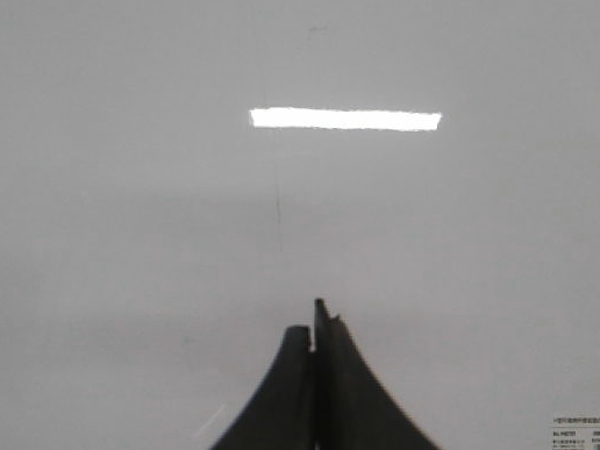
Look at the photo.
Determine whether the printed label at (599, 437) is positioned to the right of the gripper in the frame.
yes
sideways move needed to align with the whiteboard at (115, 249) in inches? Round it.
left: 4
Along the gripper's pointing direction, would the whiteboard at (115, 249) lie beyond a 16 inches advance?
no
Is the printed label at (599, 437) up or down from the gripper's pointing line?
down
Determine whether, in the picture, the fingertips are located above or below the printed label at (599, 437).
above
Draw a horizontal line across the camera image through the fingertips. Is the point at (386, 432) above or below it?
below
